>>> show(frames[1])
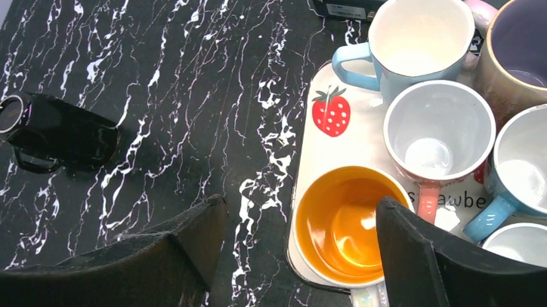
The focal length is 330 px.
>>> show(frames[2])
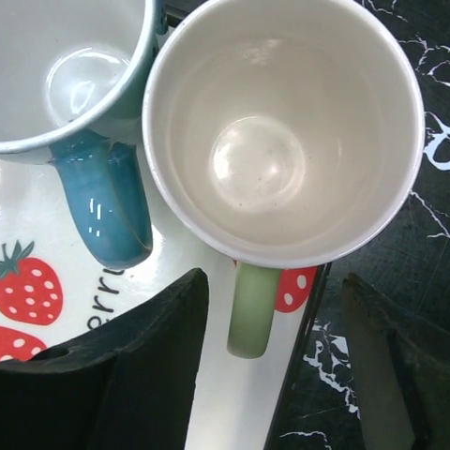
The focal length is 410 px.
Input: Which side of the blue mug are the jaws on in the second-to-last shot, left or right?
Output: Left.
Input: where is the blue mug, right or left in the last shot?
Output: Left.
